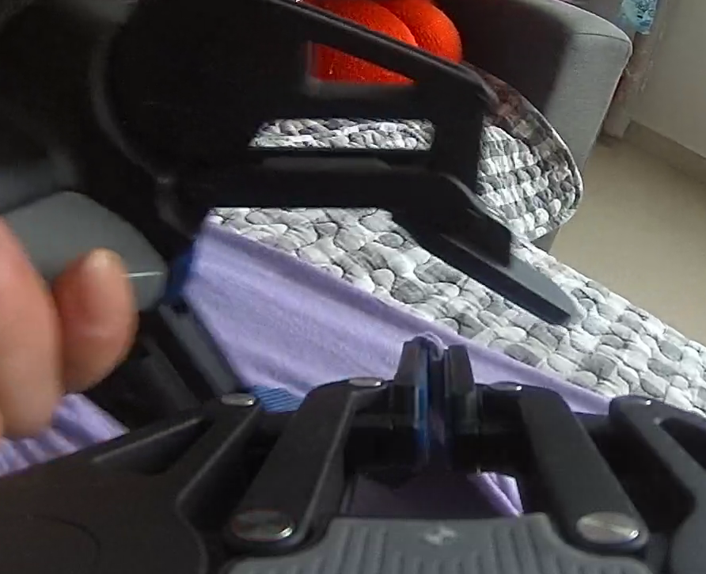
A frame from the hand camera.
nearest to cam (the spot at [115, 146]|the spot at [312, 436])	The spot at [312, 436].
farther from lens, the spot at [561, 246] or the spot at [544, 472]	The spot at [561, 246].
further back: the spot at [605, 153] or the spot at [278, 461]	The spot at [605, 153].
